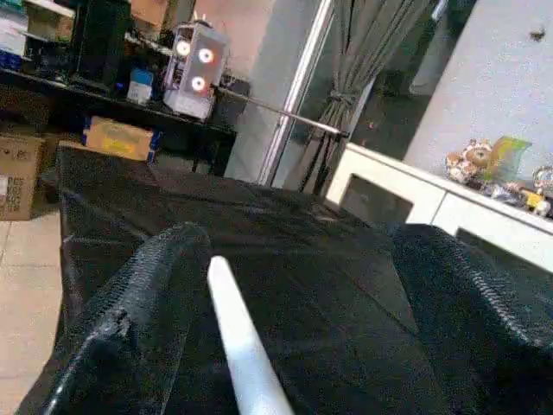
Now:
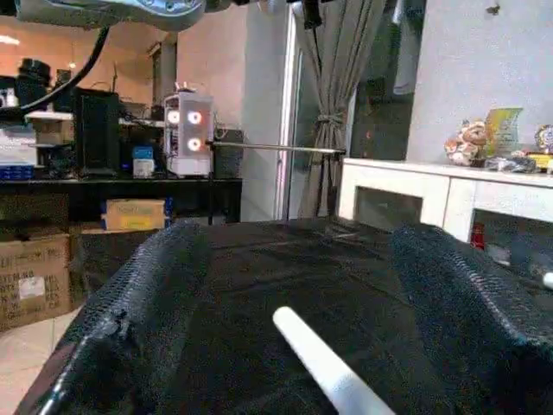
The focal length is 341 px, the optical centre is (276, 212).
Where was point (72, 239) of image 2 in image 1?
[46, 147]
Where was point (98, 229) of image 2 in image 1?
[77, 143]
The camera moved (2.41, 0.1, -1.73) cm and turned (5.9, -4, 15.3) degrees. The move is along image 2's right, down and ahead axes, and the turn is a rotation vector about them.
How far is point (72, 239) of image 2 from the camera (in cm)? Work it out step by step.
In image 1: (46, 147)
Lens distortion: small
Without the rotation = (46, 147) rotated by (-5.9, 4, -15.3) degrees = (76, 241)
Disparity in x = 76 - 72 = 4 px, too small to triangulate
Depth by eye ≈ 145.1 cm
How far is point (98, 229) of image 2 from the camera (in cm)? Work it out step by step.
In image 1: (77, 143)
Lens distortion: small
Without the rotation = (77, 143) rotated by (-5.9, 4, -15.3) degrees = (103, 230)
Disparity in x = 103 - 98 = 5 px, too small to triangulate
Depth by eye ≈ 151.2 cm
